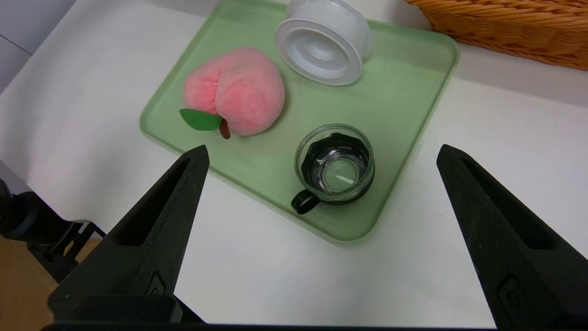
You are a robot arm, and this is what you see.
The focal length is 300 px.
If you traced a finger across the picture starting from its left side, would it hit the pink plush peach after the cup?
Answer: no
Which direction, left or right from the camera's perspective, does the pink plush peach travel if someone pushes it directly away from the cup?
Answer: left
Which is safer from a crop that removes the bottom part of the photo, the pink plush peach or the cup?
Answer: the pink plush peach
